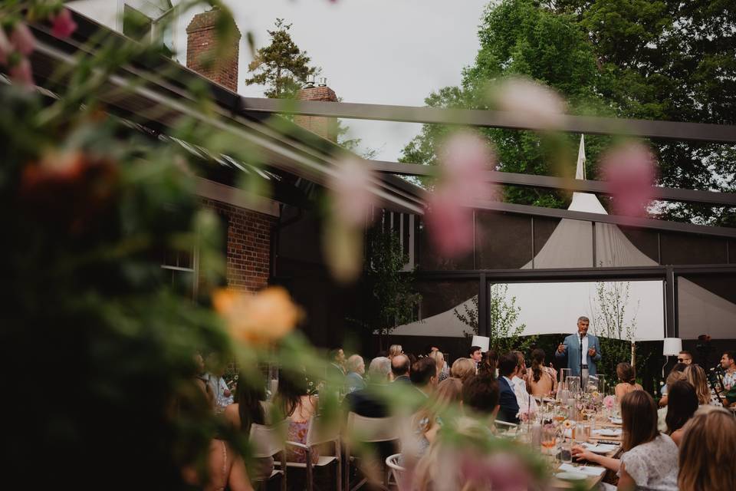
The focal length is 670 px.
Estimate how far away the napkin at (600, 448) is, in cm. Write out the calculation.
Opposite edges: (583, 445), (619, 447)
Actual span ≈ 26.5 cm
Span in pixels = √((619 − 583)² + (447 − 445)²) = 36 px
Distance from the camera = focal length × actual span ÷ span in pixels = 670 × 26.5 ÷ 36 = 493.2 cm
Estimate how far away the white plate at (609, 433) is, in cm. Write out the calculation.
Opposite edges: (593, 432), (621, 432)
Actual span ≈ 24.1 cm
Span in pixels = 621 − 593 = 28 px
Distance from the camera = focal length × actual span ÷ span in pixels = 670 × 24.1 ÷ 28 = 576.7 cm
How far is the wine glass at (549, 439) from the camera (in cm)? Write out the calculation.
Opposite edges: (550, 424), (547, 455)
Actual span ≈ 19.8 cm
Span in pixels = √((550 − 547)² + (455 − 424)²) = 31 px
Distance from the camera = focal length × actual span ÷ span in pixels = 670 × 19.8 ÷ 31 = 427.9 cm
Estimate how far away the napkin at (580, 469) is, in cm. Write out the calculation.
Opposite edges: (559, 466), (605, 473)
Actual span ≈ 28.0 cm
Span in pixels = √((605 − 559)² + (473 − 466)²) = 47 px
Distance from the camera = focal length × actual span ÷ span in pixels = 670 × 28.0 ÷ 47 = 399.1 cm
